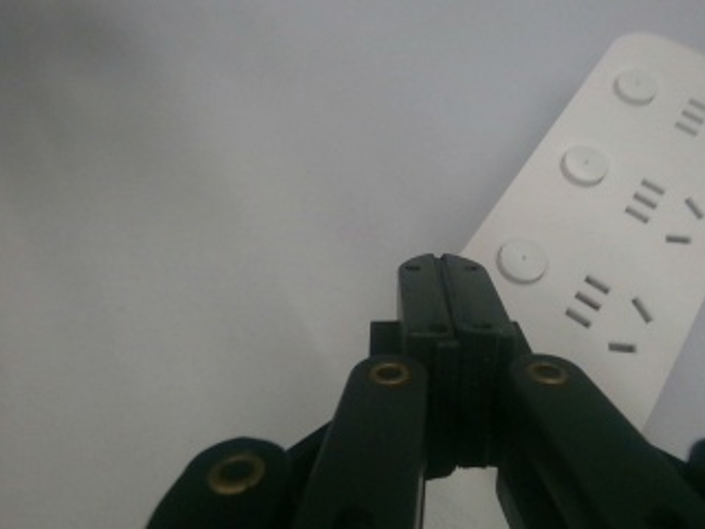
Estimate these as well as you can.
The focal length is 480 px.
<question>From where this photo was taken, how far away is the surface at column 490, row 54? Tell me briefly.</question>
<answer>Looks like 222 millimetres.</answer>
<question>Could you estimate how far the white power strip at column 633, row 208 is from the camera? Tell me briefly.</question>
<answer>Close to 150 millimetres.</answer>
<question>Which sits further from the lens, the surface at column 346, row 212 or the surface at column 183, row 452? Tell me briefly.</question>
<answer>The surface at column 346, row 212 is the farther one.</answer>
<question>The surface at column 668, row 104 vs the surface at column 393, row 472: is the first one nearer the camera?</question>
<answer>no</answer>
